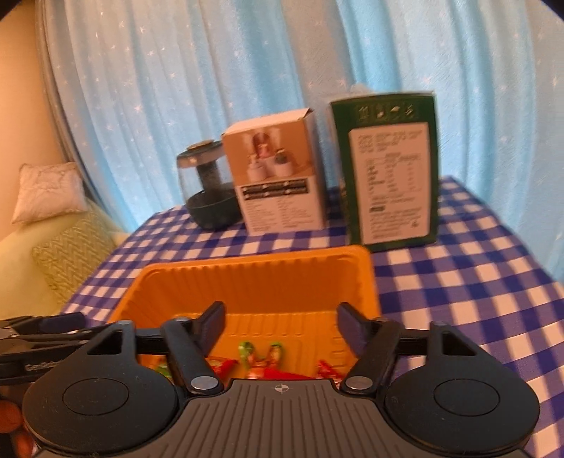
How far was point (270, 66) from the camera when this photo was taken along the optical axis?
60.3cm

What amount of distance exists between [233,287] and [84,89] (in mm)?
1236

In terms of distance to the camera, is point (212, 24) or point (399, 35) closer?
point (399, 35)

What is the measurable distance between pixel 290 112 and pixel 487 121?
49.3cm

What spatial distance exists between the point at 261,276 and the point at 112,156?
1.139 metres

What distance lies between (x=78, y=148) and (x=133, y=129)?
21.36 inches

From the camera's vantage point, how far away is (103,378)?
5.0 cm

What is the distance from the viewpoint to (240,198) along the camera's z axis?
0.434m

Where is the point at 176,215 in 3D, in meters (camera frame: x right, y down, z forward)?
(-0.269, -0.073, 0.639)

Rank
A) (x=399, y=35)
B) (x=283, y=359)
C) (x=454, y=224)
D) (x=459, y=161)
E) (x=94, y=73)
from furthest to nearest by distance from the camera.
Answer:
1. (x=94, y=73)
2. (x=459, y=161)
3. (x=399, y=35)
4. (x=454, y=224)
5. (x=283, y=359)

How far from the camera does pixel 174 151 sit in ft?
2.776

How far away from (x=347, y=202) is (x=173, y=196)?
83.1 centimetres

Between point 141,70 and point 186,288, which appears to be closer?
point 186,288

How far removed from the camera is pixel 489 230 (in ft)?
1.026

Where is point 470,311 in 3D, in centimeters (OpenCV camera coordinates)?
(20.3, 7.3, 22.3)

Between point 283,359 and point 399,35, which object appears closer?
point 283,359

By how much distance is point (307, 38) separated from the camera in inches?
16.50

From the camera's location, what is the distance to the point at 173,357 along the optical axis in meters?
0.068

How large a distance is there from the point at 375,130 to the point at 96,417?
0.311 meters

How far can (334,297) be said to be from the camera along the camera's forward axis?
0.877ft

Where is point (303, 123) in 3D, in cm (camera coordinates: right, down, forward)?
(3.1, -16.8, 34.3)

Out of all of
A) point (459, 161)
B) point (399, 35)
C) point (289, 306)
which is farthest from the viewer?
point (459, 161)

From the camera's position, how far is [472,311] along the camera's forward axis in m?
0.221
